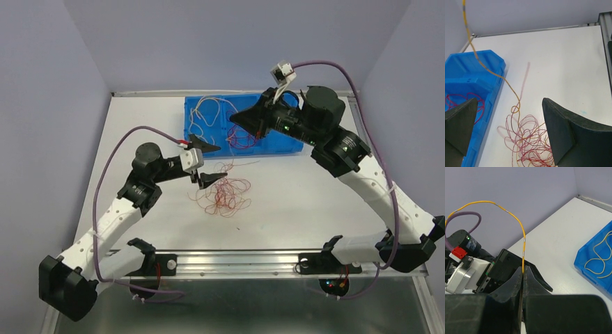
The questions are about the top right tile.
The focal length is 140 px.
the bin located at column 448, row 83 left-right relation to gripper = Left.
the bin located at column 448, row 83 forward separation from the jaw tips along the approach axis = 228 mm.
